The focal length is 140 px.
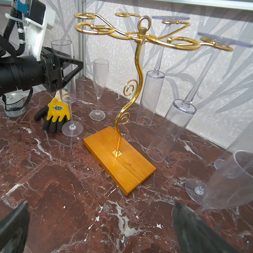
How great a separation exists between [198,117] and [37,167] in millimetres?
626

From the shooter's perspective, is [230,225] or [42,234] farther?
[230,225]

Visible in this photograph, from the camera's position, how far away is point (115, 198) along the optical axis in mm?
367

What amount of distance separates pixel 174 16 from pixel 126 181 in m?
0.551

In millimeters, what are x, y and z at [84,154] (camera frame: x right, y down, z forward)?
(-139, 84, 442)

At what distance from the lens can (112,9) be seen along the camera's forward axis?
2.107 feet

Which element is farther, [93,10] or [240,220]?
[93,10]

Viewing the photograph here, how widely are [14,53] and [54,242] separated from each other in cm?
35.4

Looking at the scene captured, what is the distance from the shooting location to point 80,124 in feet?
1.761

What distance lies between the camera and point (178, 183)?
444mm

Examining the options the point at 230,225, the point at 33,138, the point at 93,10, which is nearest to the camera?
the point at 230,225

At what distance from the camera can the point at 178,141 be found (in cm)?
58.1

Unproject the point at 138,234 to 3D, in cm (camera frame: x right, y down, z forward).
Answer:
(2.3, 22.4, 32.3)

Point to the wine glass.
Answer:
(72, 130)

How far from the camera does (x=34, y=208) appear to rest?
0.985ft

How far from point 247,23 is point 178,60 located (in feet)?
0.625

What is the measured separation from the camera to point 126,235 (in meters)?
0.315

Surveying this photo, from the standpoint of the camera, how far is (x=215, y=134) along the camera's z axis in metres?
0.642
